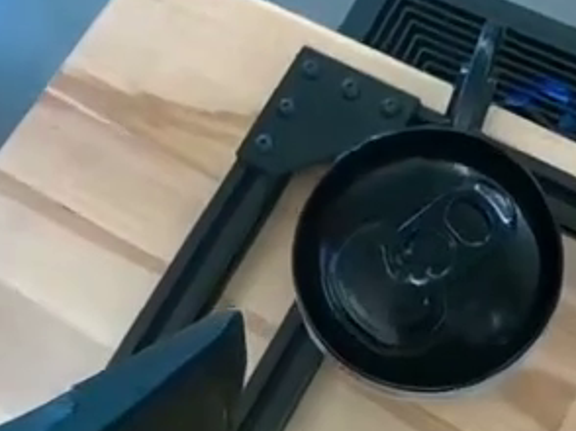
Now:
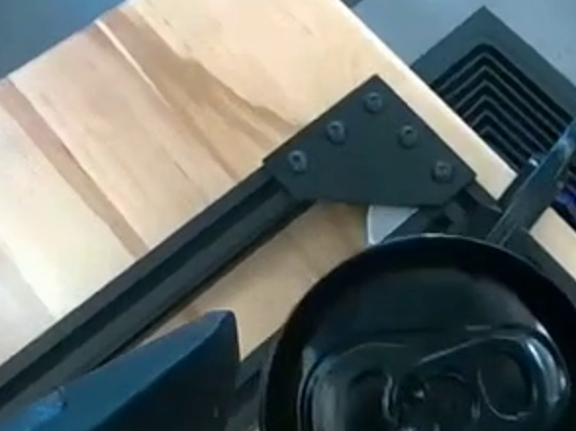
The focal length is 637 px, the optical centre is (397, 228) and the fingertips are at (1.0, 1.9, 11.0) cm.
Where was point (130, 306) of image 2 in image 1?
[172, 313]
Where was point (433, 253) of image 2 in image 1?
[387, 152]
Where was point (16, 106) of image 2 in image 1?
[8, 187]
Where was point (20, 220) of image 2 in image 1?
[52, 280]
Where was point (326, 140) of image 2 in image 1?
[281, 117]
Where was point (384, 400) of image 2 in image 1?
[385, 265]
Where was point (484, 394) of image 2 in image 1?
[456, 234]
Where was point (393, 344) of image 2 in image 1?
[378, 223]
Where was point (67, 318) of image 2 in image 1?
[123, 342]
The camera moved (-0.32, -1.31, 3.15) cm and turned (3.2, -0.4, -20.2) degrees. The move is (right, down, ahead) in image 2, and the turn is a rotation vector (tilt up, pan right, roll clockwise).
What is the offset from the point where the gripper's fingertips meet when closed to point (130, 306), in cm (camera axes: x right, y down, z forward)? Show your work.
Same point in image 1: (172, 313)
Lens distortion: small
Corrected for the turn = (172, 313) rotated by (-3.2, 0.4, 20.2) degrees = (154, 266)
Disparity in y = 266 - 306 = -40 px
Pixels from centre = 266 - 228 = 38 px
Depth = (focal length * move down - pixels from centre * move ahead) / disparity = (637 * (-1.31) - 38 * 3.15) / (-40) = (-834.47 - 119.7) / (-40) = -954.17 / (-40) = 23.9 cm
Right of the camera = (x - centre x) * depth / focal length = (130 - 397) * 23.9 / 637 = -10.0 cm
Down from the camera = (y - centre y) * depth / focal length = (306 - 228) * 23.9 / 637 = 2.9 cm
Offset = (right, down, depth) - fingertips = (-10.0, 2.9, 23.9) - (1.0, 1.9, 11.0) = (-11.0, 1.0, 12.9) cm
Would closing now pinch that exact spot? no
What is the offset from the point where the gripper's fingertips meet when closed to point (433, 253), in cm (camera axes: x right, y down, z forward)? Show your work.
Same point in image 1: (387, 152)
Lens distortion: small
Corrected for the turn = (387, 152) rotated by (-3.2, 0.4, 20.2) degrees = (412, 189)
Disparity in y = 189 - 253 = -64 px
Pixels from centre = 189 - 228 = -39 px
Depth = (focal length * move down - pixels from centre * move ahead) / disparity = (637 * (-1.31) - (-39) * 3.15) / (-64) = (-834.47 - (-122.85)) / (-64) = -711.62 / (-64) = 11.1 cm
Right of the camera = (x - centre x) * depth / focal length = (433 - 397) * 11.1 / 637 = 0.6 cm
Down from the camera = (y - centre y) * depth / focal length = (253 - 228) * 11.1 / 637 = 0.4 cm
Offset = (right, down, depth) - fingertips = (0.6, 0.4, 11.1) - (1.0, 1.9, 11.0) = (-0.4, -1.5, 0.1) cm
Would closing now pinch that exact spot? maybe
